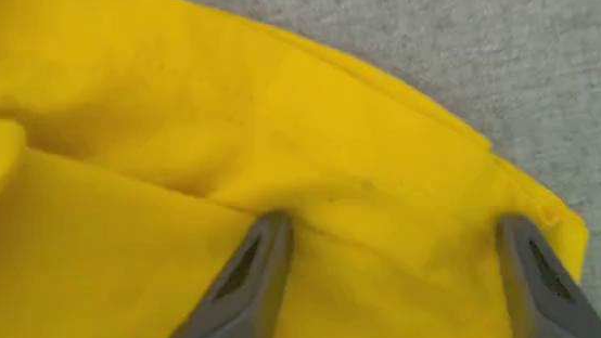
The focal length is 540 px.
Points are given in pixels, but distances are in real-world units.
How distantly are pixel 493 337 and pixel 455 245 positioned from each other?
2.0cm

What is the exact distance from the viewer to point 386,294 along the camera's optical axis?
0.100 meters

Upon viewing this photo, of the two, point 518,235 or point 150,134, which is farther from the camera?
point 150,134

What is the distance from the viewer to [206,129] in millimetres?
106

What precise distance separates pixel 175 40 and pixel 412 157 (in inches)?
1.91

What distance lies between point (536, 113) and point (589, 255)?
0.090 ft

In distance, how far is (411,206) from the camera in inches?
3.71

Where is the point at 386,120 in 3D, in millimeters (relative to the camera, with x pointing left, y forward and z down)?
(-15, 93, -8)

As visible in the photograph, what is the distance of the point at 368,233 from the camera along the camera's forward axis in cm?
9.9

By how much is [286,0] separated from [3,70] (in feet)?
0.181

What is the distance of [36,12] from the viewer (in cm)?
10.9

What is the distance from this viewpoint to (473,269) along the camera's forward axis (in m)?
0.096

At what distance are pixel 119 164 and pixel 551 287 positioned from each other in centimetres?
8.3

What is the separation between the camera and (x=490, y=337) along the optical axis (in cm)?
9.7

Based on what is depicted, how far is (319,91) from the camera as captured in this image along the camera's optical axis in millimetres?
96

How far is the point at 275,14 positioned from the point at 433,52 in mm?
31

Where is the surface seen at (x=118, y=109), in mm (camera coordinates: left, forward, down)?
(34, 108, -11)

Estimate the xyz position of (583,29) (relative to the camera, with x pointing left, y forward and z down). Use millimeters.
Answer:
(-50, 89, -25)

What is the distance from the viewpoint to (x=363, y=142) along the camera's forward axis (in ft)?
0.309
